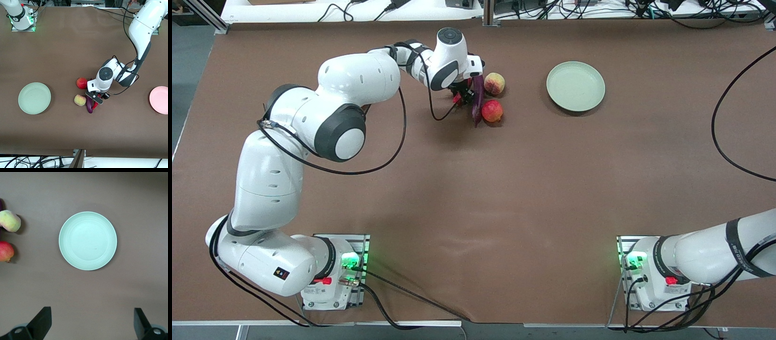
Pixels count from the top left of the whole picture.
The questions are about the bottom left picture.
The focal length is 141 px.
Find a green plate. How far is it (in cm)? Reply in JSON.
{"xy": [87, 241], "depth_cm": 56.4}
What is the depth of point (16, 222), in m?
0.52
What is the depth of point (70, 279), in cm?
59.2
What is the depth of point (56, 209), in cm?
56.2
